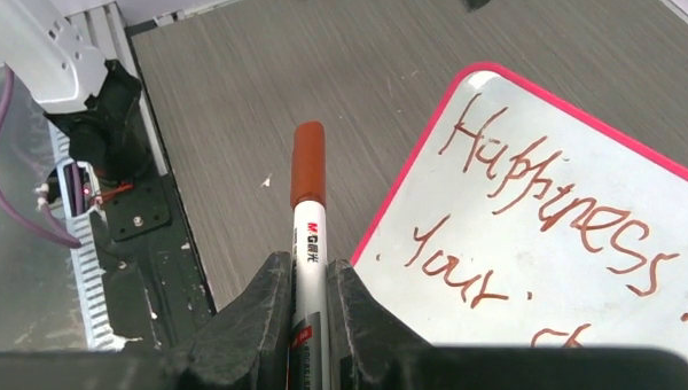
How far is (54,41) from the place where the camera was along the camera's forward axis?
41.3cm

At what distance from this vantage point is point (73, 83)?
437 millimetres

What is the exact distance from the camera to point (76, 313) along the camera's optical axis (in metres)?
0.504

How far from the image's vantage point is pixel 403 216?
40.9cm

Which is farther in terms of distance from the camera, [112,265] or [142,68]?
[142,68]

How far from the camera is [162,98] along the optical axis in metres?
0.653

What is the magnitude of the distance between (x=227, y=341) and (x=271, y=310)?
0.65 inches

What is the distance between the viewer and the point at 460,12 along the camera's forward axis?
0.714 m

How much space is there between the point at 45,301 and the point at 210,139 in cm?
26.1

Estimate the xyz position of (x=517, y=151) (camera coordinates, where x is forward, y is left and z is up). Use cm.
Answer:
(35.3, -12.1, 3.0)

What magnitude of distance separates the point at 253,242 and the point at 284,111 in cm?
18.4

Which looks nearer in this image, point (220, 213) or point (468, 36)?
point (220, 213)

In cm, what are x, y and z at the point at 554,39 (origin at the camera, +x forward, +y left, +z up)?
(68.1, -28.1, 20.8)

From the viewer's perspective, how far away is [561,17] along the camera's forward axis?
2.305 feet

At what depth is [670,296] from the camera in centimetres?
31.6

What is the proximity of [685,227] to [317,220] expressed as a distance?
266 mm

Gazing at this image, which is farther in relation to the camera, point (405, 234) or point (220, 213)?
point (220, 213)

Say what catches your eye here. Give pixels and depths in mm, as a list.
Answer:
- marker (307,201): 156 mm
